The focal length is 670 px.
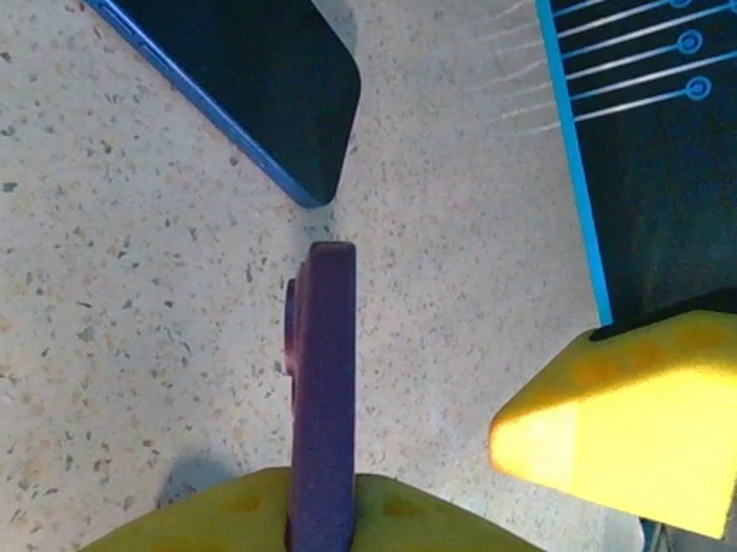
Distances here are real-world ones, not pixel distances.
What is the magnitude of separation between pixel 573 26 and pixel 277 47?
44.0 centimetres

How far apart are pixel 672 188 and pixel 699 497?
0.46 m

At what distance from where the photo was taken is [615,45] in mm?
575

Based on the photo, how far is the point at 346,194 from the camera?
10.41 inches

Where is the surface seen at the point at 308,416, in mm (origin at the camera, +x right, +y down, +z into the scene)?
(-8, 17, 83)

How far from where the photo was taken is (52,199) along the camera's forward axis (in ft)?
0.51

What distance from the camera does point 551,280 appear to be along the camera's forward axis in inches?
18.34

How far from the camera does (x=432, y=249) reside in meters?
0.32

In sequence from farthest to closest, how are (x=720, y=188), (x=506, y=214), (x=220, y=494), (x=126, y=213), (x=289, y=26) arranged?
1. (x=720, y=188)
2. (x=506, y=214)
3. (x=289, y=26)
4. (x=126, y=213)
5. (x=220, y=494)

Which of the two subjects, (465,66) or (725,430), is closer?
(725,430)

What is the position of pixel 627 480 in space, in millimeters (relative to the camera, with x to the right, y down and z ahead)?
(62, 49, 168)

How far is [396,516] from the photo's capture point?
7.7 cm

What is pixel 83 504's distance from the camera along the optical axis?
0.15 m

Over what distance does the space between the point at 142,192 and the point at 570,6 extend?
0.51 metres

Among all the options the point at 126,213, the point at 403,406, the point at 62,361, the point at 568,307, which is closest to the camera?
the point at 62,361

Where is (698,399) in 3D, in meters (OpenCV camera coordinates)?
(0.073, 0.027, 0.156)

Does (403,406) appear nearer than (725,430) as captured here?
No

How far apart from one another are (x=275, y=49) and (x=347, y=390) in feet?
0.54

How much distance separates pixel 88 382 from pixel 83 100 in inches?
2.81

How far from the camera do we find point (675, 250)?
0.58 m

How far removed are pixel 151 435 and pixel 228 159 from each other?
0.09m

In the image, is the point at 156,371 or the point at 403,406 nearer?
the point at 156,371

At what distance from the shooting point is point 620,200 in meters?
0.60
